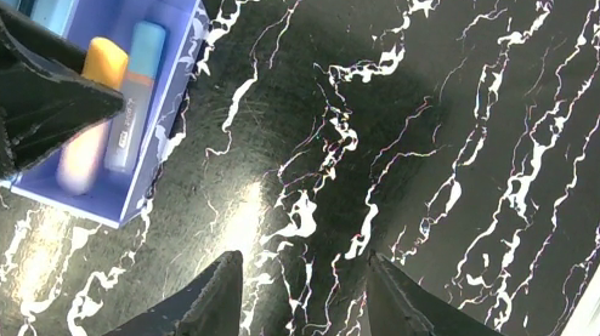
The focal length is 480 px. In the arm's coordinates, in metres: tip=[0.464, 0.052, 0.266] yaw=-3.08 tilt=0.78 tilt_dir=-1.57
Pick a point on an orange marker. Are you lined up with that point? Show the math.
Orange marker: at (96, 68)
Where the gripper would land if lowered straight down: (288, 196)
Error right in the image ≈ -0.115 m
Error up in the image ≈ 0.087 m
Image right, in the arm's axes = (cos(yaw), sin(yaw)) = (cos(-3.08), sin(-3.08)) = (-0.998, -0.062)
Image up, in the arm's axes = (-sin(yaw), cos(yaw)) = (0.062, -0.998)
Move = error right × image right + error up × image up = -0.115 × (-0.998, -0.062) + 0.087 × (0.062, -0.998) = (0.120, -0.080) m
Goal = tip + move = (0.464, 0.052) + (0.120, -0.080) = (0.584, -0.028) m
Distance to move = √(0.120² + (-0.080)²) = 0.144 m
Lined up (within 0.02 m)? 0.144 ≥ 0.02, so no
